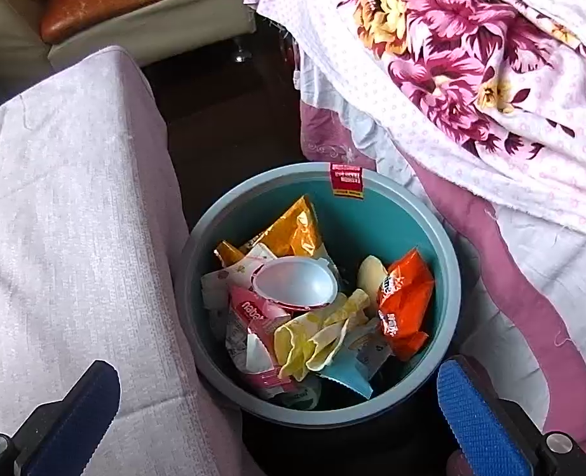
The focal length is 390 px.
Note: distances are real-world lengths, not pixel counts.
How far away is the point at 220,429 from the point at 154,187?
232 mm

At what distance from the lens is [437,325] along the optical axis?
0.301m

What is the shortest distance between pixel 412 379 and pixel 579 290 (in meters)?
0.143

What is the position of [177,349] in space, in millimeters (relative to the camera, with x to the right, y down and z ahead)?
(-74, 71, 235)

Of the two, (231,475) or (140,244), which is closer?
(231,475)

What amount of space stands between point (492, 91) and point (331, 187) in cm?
18.4

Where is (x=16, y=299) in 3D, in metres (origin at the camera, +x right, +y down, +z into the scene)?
(-0.225, 0.048, 0.259)

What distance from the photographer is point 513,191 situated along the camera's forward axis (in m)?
0.250

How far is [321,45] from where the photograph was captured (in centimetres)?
46.5

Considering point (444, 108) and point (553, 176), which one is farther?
point (444, 108)

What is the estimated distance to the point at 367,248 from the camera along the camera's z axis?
0.422 metres

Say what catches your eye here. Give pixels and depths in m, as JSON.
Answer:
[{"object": "white plastic cup", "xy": [295, 281], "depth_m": 0.328}, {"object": "pink floral quilt", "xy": [571, 86], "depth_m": 0.226}, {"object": "round teal bin", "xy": [445, 250], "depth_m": 0.311}, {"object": "yellow-orange bag", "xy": [291, 232], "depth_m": 0.379}, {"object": "orange packet", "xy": [403, 307], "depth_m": 0.320}, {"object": "red label", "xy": [346, 180], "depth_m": 0.368}]

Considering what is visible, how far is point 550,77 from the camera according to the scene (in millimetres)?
240

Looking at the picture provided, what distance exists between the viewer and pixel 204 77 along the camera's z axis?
1249 millimetres

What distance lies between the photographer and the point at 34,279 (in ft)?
0.881

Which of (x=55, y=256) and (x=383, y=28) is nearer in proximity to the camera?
(x=55, y=256)

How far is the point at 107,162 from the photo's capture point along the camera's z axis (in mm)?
327

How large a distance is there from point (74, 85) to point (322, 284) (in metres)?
0.398
